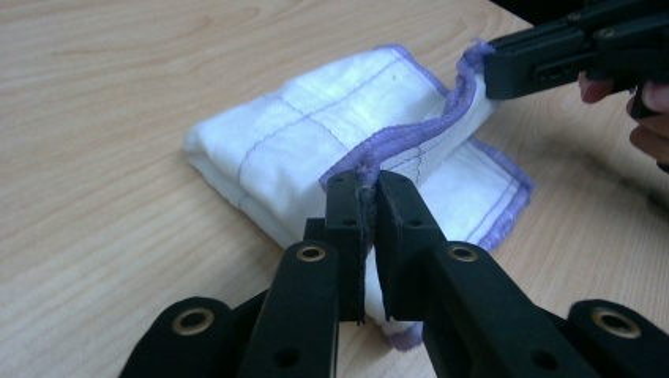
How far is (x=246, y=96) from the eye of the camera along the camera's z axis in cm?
20.1

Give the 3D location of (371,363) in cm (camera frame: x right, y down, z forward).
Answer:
(1.4, 6.5, 12.7)

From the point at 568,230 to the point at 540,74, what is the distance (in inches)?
3.70

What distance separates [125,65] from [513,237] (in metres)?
0.237

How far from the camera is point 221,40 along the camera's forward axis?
231 mm

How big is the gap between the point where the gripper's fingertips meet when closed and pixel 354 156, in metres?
0.020

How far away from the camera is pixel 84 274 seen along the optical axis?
12.4 centimetres

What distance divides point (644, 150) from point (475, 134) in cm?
9.2

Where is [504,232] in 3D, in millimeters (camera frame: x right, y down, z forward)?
(87, 22, 176)

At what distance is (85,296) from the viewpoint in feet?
0.392

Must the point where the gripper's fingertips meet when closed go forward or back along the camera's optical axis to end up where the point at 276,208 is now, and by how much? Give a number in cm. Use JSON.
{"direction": "forward", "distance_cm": 2.6}

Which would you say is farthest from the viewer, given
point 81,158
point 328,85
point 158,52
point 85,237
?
point 158,52

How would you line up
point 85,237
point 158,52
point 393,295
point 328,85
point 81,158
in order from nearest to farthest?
point 393,295
point 85,237
point 81,158
point 328,85
point 158,52

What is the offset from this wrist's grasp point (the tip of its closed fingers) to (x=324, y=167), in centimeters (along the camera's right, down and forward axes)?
(-1.4, -1.7, 3.5)

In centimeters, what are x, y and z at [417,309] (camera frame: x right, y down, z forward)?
(1.7, 2.5, 7.2)

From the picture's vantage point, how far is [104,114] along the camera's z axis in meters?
0.170

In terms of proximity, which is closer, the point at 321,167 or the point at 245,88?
the point at 321,167

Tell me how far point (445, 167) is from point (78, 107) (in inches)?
7.62

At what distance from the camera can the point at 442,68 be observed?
275 mm

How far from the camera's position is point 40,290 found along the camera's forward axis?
0.386 feet

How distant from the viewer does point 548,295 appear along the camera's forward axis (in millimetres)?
164

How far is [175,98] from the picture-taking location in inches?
7.40

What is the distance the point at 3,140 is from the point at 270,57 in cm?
14.7

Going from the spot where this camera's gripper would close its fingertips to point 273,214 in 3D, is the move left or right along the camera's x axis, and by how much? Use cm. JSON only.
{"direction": "left", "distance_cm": 3.5}

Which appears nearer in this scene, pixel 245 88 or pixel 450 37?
pixel 245 88

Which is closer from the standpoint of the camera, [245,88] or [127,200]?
[127,200]

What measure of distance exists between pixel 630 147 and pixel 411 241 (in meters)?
0.294
